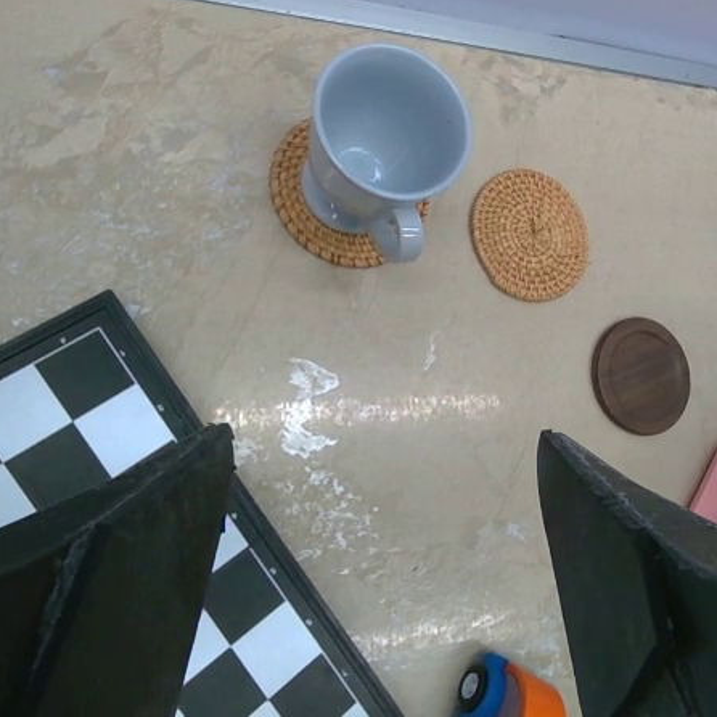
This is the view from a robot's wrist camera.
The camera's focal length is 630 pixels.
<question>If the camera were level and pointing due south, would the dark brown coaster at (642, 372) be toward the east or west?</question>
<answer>West.</answer>
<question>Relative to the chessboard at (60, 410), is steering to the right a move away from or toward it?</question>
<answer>Away from.</answer>
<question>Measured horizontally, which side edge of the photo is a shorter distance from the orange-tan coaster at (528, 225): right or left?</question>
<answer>Right.</answer>
